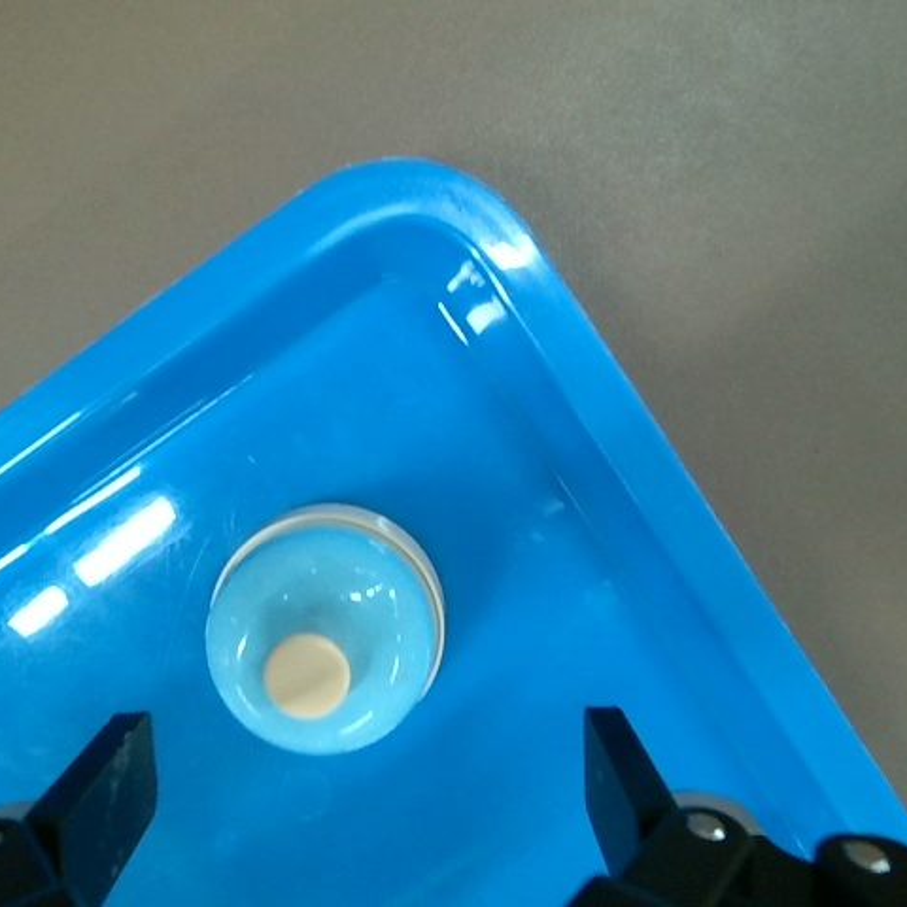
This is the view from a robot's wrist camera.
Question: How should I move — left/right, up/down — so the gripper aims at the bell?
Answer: Left by 0.4 inches; up by 0.7 inches.

